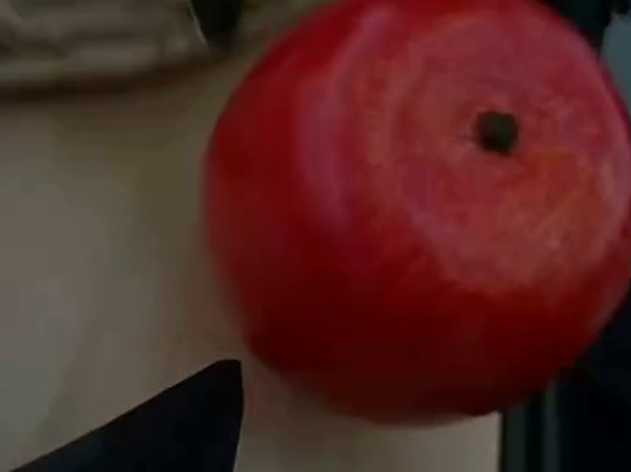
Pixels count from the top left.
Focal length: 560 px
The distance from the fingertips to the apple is 4.4 centimeters.
